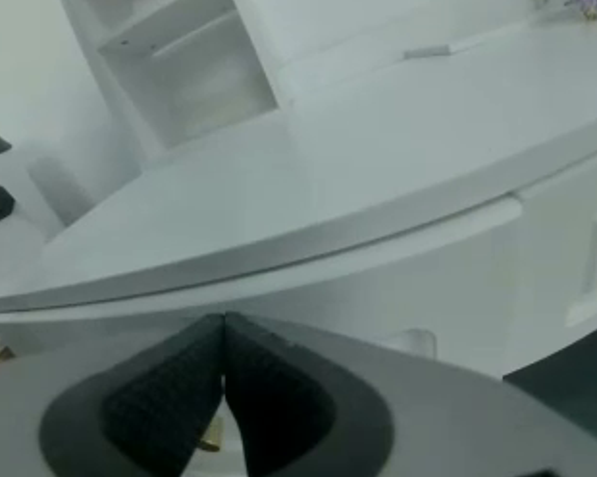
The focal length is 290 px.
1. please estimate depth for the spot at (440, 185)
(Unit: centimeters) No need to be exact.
11
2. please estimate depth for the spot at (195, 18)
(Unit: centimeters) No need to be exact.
45
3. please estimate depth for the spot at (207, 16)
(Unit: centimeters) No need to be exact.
46
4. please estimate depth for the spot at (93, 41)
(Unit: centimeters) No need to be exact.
34
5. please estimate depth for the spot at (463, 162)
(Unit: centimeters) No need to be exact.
12
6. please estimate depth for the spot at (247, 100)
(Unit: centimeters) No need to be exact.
62
